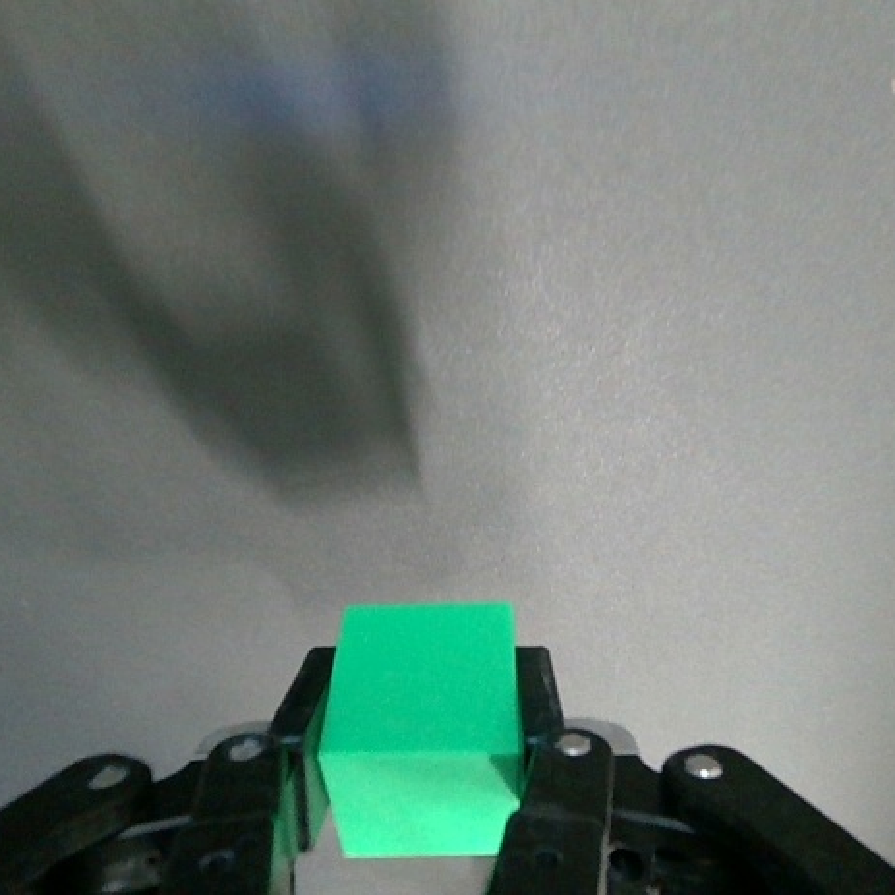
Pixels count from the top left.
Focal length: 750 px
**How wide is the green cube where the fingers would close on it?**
3.4 centimetres

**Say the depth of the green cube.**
13.0 centimetres

